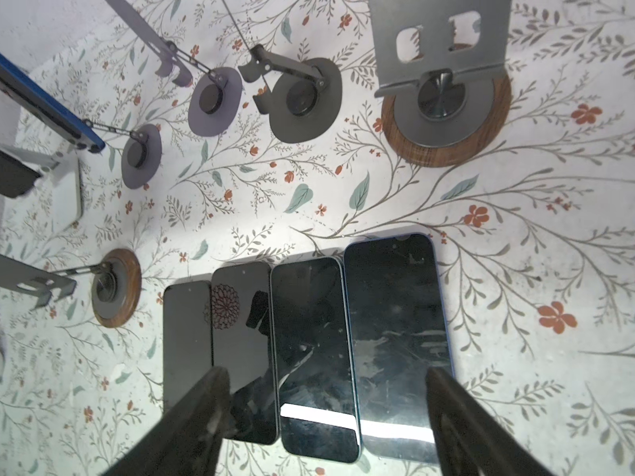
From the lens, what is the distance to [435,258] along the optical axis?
19.0cm

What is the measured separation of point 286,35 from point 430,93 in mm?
183

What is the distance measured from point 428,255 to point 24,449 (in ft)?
2.005

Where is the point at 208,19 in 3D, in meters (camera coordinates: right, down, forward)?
(-0.144, -0.270, 0.352)

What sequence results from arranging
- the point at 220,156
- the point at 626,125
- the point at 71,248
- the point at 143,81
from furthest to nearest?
1. the point at 71,248
2. the point at 143,81
3. the point at 220,156
4. the point at 626,125

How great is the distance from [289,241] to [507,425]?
207mm

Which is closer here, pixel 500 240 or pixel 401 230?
pixel 500 240

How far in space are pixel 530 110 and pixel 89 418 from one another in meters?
0.559

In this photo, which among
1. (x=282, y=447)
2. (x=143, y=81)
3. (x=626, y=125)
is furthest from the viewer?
(x=143, y=81)

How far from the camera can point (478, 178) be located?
19.3cm

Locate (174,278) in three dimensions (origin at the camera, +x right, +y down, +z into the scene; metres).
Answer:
(-0.167, 0.044, 0.320)

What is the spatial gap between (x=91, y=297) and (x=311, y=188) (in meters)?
0.358

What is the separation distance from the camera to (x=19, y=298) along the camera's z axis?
1.552 feet

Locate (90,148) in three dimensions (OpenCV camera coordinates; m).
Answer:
(-0.263, -0.098, 0.317)

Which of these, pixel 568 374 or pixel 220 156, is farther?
pixel 220 156

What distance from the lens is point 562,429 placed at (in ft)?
0.519

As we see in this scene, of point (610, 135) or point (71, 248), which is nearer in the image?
point (610, 135)

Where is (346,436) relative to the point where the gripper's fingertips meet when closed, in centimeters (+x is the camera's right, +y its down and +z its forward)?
(1.8, 9.3, 11.1)

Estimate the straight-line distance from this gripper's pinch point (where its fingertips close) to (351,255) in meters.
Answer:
0.130

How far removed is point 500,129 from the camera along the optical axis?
7.48 inches

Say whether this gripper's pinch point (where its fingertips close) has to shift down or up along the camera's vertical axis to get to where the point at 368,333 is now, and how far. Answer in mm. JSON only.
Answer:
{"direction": "down", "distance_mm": 20}

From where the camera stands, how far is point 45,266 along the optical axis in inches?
17.73

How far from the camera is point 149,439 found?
0.067m

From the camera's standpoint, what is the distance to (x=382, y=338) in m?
0.202

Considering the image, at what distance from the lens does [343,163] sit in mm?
242

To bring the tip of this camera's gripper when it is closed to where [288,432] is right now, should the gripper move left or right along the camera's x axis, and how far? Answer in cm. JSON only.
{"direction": "left", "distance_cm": 2.8}

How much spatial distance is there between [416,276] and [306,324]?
3.91 inches
